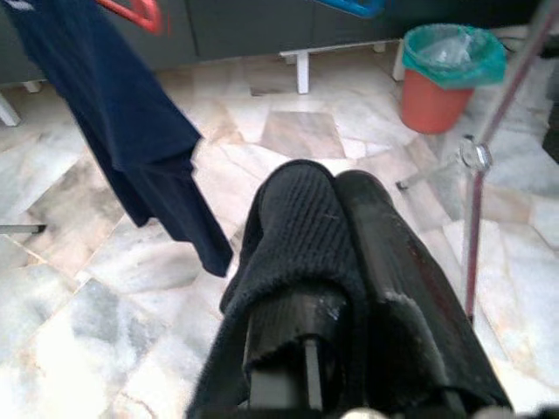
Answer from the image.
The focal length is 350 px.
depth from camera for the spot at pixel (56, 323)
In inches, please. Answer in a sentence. The camera sees the spot at pixel (56, 323) at a depth of 32.0 inches.
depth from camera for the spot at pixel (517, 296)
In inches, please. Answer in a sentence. The camera sees the spot at pixel (517, 296) at a depth of 31.6 inches.
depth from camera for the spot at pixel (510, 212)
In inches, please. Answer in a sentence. The camera sees the spot at pixel (510, 212) at a depth of 37.5 inches.
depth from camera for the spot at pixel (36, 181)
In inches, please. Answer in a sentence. The camera sees the spot at pixel (36, 181) at a depth of 43.3 inches.
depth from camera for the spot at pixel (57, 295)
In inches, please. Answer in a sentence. The camera sees the spot at pixel (57, 295) at a depth of 33.7 inches.
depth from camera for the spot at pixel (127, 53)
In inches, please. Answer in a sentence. The camera sees the spot at pixel (127, 53) at a depth of 12.3 inches.
